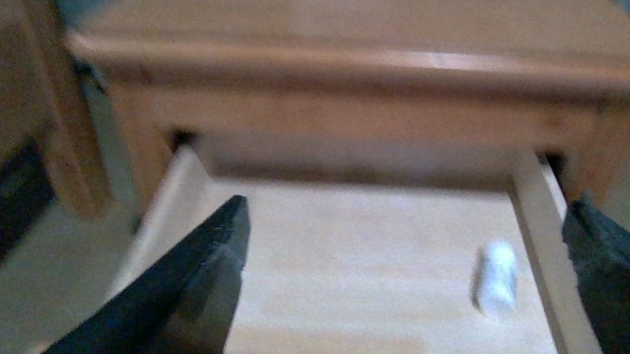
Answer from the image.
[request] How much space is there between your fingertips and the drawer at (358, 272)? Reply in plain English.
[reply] The straight-line distance between the gripper tips and the drawer at (358, 272) is 36 cm.
